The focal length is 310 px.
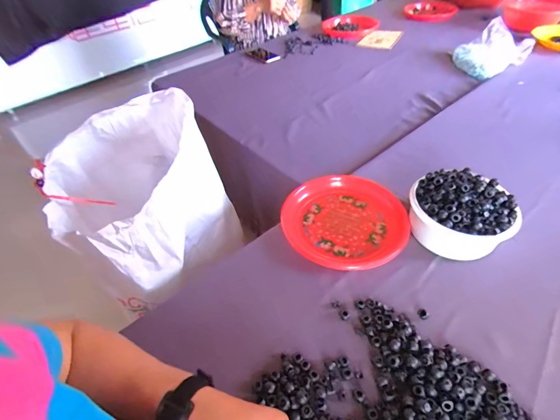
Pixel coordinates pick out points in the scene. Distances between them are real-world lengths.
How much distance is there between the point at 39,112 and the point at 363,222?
104.28 inches

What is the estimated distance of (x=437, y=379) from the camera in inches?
15.17

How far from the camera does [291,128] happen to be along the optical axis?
0.896 metres

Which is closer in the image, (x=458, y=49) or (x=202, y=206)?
(x=202, y=206)

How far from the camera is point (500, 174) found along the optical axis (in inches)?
26.40

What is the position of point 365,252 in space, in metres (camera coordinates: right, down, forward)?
(0.153, 0.075, 0.549)

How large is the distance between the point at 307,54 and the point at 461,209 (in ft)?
3.566

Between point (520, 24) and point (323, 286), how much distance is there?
1.548 metres

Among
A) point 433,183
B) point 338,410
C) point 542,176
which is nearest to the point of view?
point 338,410

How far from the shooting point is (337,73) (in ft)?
3.688

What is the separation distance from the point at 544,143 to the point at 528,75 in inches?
16.06

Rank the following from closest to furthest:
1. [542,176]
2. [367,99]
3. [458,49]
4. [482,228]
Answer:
[482,228] → [542,176] → [367,99] → [458,49]

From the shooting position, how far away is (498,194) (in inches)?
20.18

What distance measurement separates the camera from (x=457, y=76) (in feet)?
3.549

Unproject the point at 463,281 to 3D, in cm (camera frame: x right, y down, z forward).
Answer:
(29.7, 11.6, 49.9)

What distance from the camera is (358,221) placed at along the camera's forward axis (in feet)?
1.975

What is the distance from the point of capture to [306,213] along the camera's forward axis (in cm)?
62.1

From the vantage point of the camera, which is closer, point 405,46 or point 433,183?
point 433,183

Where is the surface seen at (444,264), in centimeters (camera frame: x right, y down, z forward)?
(27.7, 9.2, 52.1)

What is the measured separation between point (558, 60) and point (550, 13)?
448 millimetres

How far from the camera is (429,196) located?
52.3 cm

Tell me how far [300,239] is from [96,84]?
8.048ft

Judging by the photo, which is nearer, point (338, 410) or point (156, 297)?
point (338, 410)
